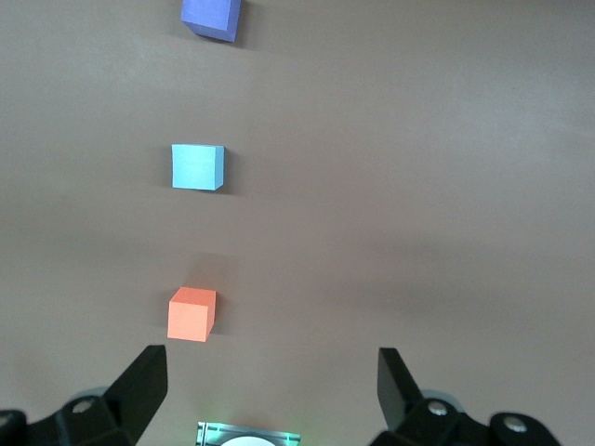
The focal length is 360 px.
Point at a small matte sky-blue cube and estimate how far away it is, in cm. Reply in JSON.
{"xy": [197, 163], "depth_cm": 49.9}
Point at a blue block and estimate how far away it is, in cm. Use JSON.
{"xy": [207, 18], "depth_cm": 45.6}
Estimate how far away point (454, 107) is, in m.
0.541
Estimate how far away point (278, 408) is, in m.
0.664
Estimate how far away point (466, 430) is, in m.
0.100
